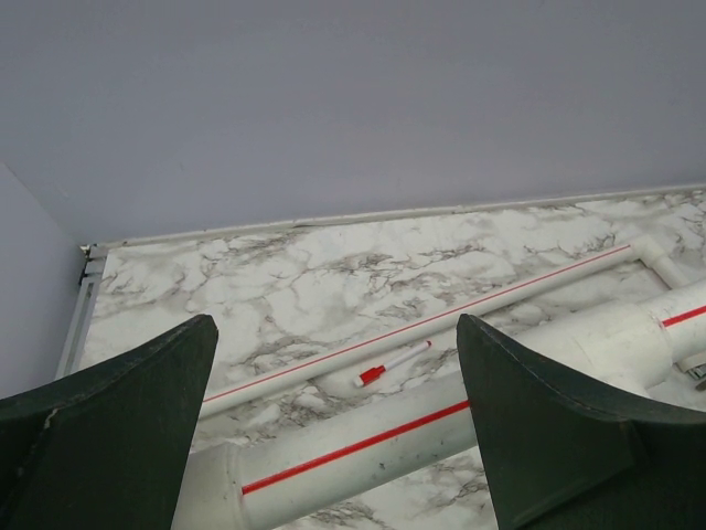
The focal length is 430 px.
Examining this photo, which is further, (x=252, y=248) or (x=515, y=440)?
(x=252, y=248)

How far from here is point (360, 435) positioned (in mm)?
144

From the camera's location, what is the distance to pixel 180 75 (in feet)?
1.61

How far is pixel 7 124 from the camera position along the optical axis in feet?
1.67

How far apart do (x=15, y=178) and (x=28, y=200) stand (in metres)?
0.03

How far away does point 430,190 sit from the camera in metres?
0.68

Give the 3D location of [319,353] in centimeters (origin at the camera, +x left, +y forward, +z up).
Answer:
(4.8, 55.7, -10.7)

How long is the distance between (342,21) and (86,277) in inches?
20.78

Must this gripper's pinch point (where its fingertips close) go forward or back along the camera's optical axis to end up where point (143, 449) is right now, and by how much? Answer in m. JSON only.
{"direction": "back", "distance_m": 0.050}

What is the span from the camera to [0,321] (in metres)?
0.52

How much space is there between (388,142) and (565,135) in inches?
10.26

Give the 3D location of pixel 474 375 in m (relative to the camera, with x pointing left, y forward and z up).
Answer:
(-0.035, 0.129, -0.032)

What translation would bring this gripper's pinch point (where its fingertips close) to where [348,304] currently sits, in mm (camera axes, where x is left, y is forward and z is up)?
(5, 458, -28)

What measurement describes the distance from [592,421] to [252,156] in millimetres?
588

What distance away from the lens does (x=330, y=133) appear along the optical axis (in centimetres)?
57.9

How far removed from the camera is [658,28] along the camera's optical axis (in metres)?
0.51

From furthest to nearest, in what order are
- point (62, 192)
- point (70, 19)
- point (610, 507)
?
1. point (62, 192)
2. point (70, 19)
3. point (610, 507)

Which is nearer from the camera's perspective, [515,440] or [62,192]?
[515,440]

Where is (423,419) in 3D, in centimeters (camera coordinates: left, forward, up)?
(-2.3, 14.7, -5.1)

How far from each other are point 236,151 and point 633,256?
1.977 ft

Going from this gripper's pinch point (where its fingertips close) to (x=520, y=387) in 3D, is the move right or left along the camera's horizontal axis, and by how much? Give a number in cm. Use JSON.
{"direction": "right", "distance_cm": 4.2}

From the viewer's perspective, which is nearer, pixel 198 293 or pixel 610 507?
pixel 610 507

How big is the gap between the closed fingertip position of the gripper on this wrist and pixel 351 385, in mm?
410

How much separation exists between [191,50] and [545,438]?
52.0cm

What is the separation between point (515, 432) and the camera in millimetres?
96

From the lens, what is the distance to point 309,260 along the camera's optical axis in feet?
2.14

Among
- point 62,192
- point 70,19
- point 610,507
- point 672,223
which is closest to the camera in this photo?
point 610,507
